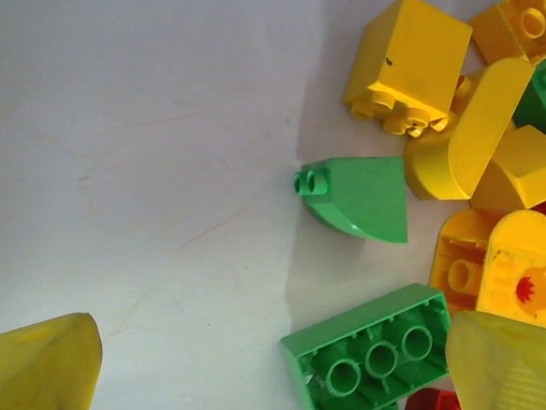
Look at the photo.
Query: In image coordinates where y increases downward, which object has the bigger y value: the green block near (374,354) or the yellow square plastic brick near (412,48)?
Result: the green block
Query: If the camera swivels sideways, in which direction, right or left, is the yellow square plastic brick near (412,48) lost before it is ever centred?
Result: left
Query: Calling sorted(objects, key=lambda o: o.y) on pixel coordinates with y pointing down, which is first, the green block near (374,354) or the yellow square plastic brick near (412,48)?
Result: the yellow square plastic brick
